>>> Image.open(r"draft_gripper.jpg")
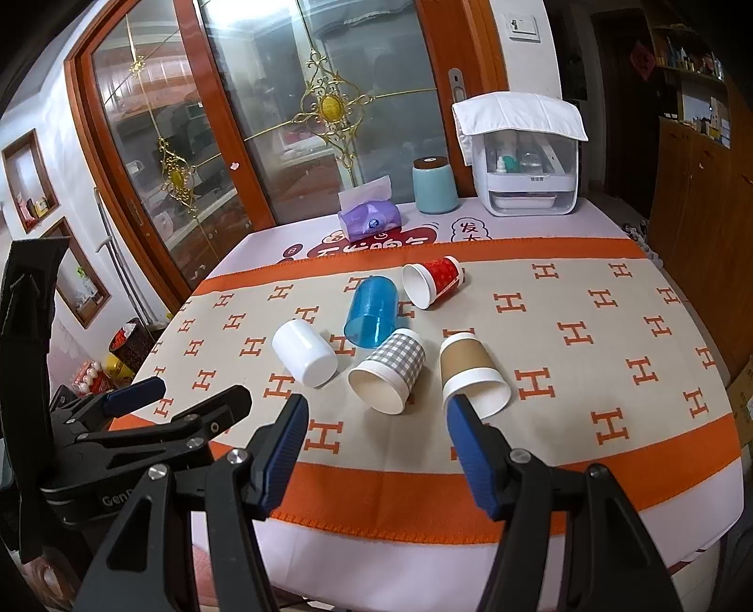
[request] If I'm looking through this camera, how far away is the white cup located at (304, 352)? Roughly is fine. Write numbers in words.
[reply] thirty-six centimetres
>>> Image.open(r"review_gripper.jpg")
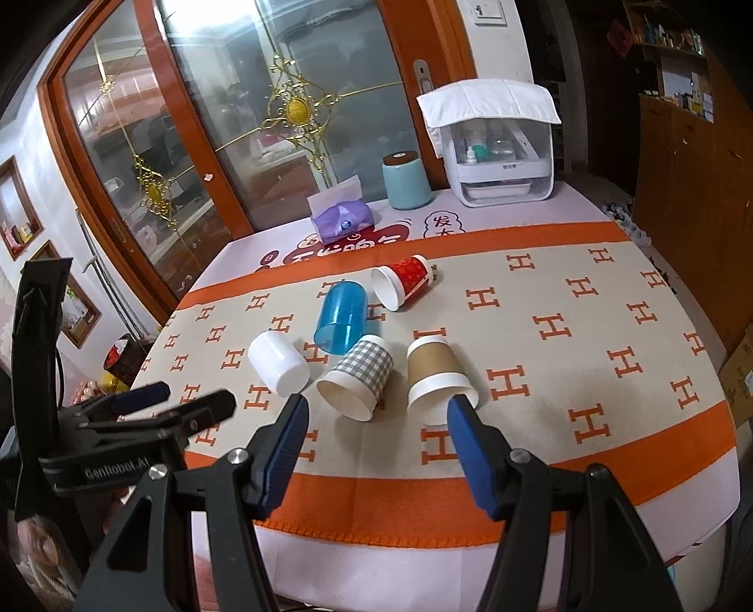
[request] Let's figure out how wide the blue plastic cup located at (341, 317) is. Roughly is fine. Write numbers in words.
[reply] seven centimetres
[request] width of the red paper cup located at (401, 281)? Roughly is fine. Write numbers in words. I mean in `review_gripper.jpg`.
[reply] six centimetres
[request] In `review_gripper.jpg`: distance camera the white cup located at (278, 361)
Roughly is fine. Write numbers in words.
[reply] thirty-six centimetres
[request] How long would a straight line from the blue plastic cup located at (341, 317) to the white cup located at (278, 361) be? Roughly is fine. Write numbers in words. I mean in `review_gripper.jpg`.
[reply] ten centimetres
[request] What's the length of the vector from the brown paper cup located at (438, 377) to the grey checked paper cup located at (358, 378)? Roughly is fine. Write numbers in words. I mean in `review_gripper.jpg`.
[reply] eight centimetres
